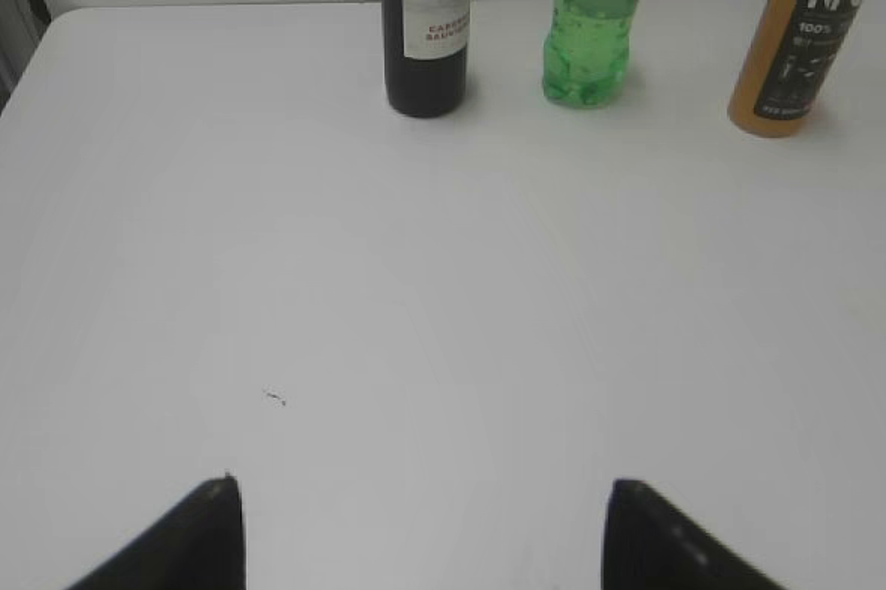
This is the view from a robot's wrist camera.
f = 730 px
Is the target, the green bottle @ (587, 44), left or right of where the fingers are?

Right.

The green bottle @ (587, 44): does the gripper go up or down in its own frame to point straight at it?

It's up in the gripper's frame.

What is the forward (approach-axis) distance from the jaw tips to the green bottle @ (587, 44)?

16.8in ahead.

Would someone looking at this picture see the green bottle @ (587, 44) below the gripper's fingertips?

No.

